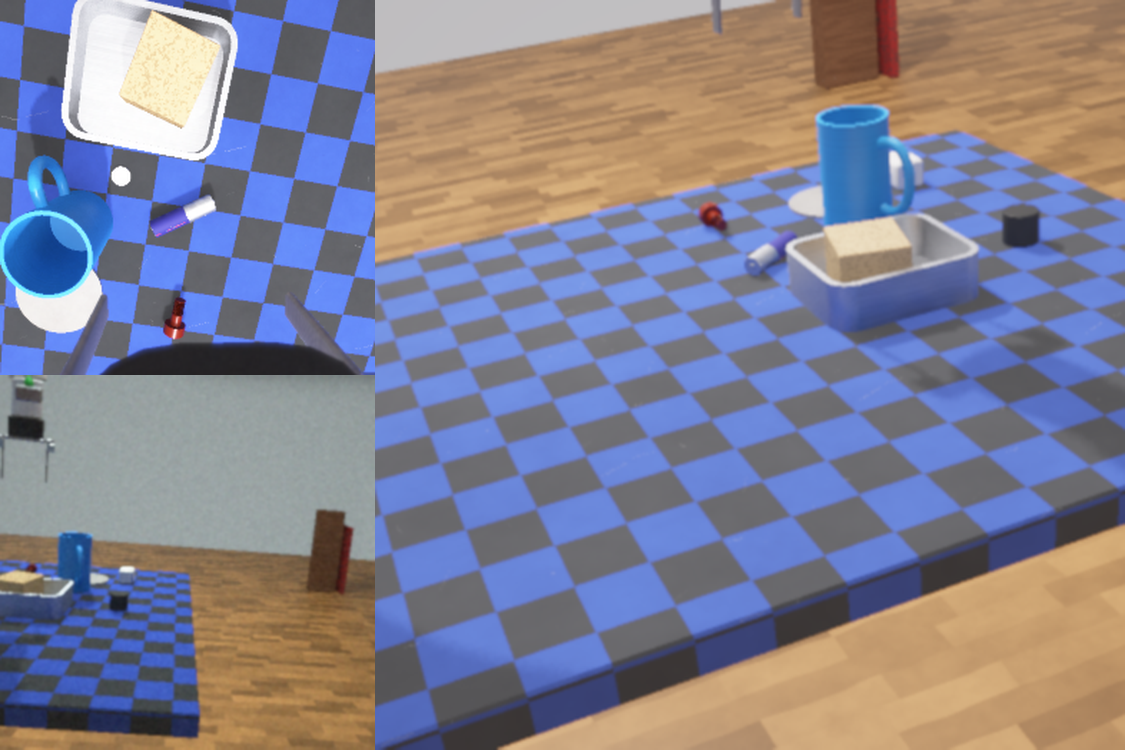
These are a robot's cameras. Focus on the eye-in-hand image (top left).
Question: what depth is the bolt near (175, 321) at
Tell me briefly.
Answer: From where the picture was taken, the bolt near (175, 321) is about 0.348 metres away.

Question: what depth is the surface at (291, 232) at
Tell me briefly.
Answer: From where the picture was taken, the surface at (291, 232) is about 0.364 metres away.

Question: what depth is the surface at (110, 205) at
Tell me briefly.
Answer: From where the picture was taken, the surface at (110, 205) is about 0.346 metres away.

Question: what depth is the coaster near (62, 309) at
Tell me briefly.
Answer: From where the picture was taken, the coaster near (62, 309) is about 0.350 metres away.

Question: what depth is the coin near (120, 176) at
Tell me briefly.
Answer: From where the picture was taken, the coin near (120, 176) is about 0.342 metres away.

